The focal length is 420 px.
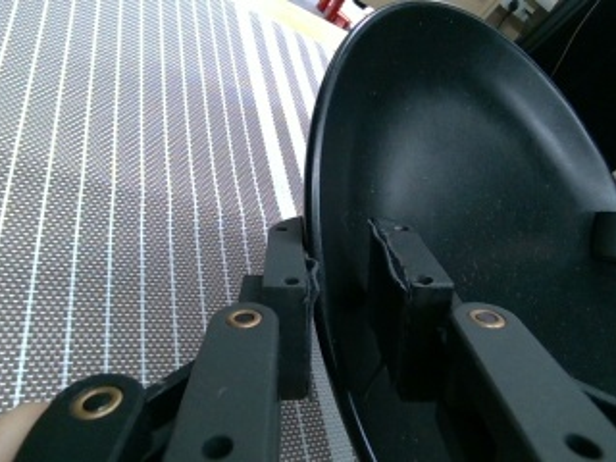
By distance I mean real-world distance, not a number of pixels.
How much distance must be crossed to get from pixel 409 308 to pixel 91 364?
12.1 cm

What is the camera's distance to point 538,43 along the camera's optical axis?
142.8 cm

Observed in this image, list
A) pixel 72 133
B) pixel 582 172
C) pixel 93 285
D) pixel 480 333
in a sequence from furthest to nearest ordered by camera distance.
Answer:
pixel 582 172
pixel 72 133
pixel 93 285
pixel 480 333

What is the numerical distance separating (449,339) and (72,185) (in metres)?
0.168

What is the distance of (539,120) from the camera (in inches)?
8.36

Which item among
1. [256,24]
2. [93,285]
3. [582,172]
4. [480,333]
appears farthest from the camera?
[256,24]

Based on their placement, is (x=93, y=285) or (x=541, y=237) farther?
(x=541, y=237)

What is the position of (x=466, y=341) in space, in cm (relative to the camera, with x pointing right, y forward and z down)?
(2.4, 6.3, 1.7)

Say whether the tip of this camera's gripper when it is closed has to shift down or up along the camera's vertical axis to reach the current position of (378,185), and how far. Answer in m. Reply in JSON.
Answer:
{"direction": "up", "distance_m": 0.025}

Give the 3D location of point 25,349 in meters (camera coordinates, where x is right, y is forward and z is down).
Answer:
(-0.094, 0.136, 0.039)

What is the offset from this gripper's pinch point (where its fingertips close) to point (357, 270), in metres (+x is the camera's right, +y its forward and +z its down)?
(0.006, 0.005, 0.004)

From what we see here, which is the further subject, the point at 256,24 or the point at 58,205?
the point at 256,24

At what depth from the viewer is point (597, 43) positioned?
4.291ft

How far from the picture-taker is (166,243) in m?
0.187

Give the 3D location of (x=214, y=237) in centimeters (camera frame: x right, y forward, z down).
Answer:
(-4.6, 20.4, 0.3)

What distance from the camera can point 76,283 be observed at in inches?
6.15

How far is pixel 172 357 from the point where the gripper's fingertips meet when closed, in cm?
8.7

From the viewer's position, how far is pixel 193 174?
0.717ft

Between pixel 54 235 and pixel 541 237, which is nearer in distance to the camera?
pixel 54 235

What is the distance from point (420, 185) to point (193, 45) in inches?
7.69

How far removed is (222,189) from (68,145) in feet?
0.245

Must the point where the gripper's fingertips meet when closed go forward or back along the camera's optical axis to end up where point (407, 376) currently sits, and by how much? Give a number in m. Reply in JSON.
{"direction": "back", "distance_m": 0.034}

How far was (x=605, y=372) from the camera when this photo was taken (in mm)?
180

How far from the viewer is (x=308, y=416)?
0.588 feet

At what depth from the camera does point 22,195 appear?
0.163 metres

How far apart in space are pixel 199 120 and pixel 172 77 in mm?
34
